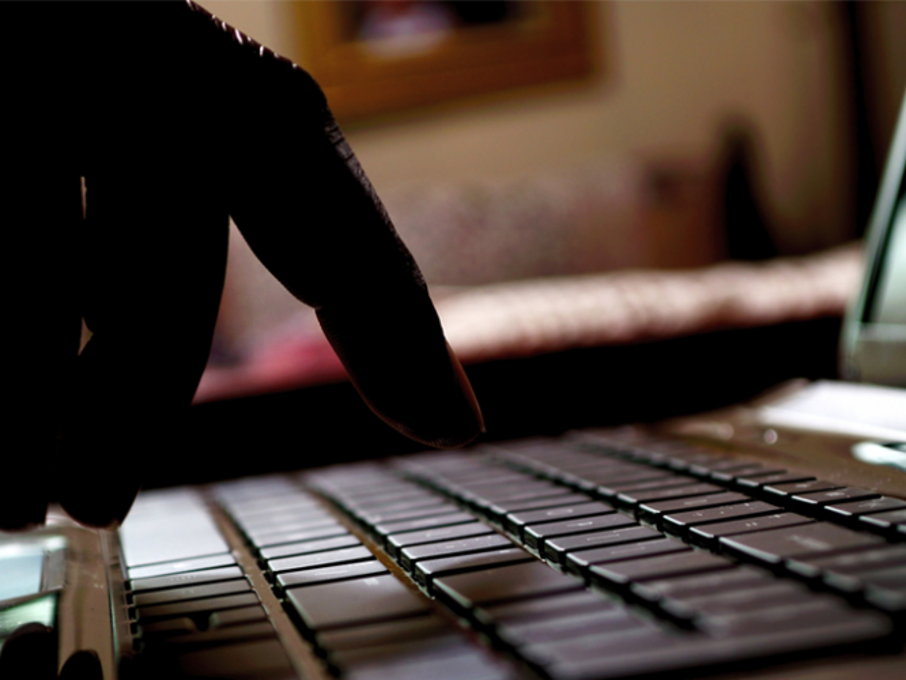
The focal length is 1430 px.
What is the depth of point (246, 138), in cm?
18.1
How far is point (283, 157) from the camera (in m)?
0.181
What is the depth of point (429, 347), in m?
0.180
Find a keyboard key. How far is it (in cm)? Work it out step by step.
Location: (780, 618)
Endpoints: (699, 629), (888, 622)
Size in pixels = √((888 - 699)² + (629 - 622)²) = 189 px
Real size ≈ 1.6 cm
Distance = focal length · real size / size in pixels = 1430 · 1.6 / 189 = 12.1 cm
